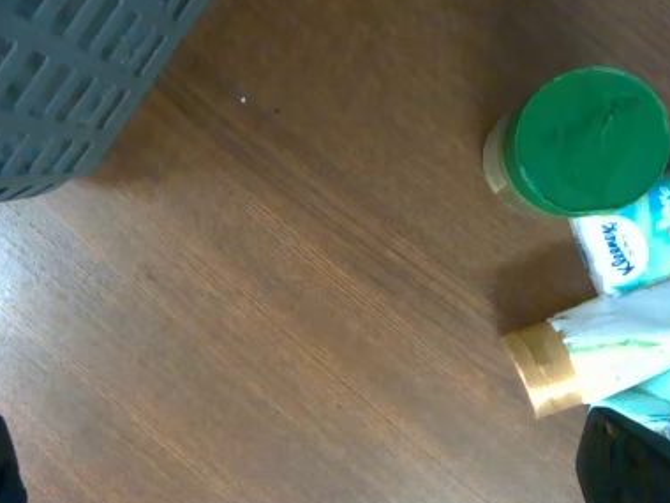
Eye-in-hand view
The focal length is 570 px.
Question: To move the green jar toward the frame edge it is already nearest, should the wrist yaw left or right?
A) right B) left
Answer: B)

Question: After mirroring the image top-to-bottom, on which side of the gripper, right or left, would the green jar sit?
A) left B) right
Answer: B)

